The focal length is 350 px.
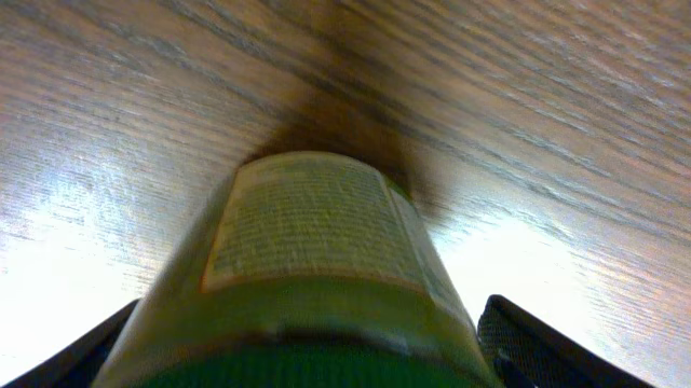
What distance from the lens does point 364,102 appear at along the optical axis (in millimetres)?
88

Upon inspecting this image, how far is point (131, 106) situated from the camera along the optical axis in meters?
0.085

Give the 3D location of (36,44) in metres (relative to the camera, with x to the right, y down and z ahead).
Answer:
(-0.070, -0.034, 0.078)

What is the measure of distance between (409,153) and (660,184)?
0.077 m

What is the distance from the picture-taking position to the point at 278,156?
92 mm

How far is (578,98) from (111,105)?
0.117m

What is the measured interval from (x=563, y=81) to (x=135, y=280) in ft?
0.445

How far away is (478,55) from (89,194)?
10.9 centimetres

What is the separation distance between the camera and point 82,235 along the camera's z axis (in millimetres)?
102

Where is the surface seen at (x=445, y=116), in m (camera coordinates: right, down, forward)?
(0.025, -0.020, 0.090)

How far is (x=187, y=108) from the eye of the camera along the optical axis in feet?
0.283

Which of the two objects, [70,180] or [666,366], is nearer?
[70,180]

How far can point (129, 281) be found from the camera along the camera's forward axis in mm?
110

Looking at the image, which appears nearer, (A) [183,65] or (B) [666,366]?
(A) [183,65]

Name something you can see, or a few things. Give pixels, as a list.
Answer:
- close jar (308, 248)

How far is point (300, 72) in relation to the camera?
0.084m

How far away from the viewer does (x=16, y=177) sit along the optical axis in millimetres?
92
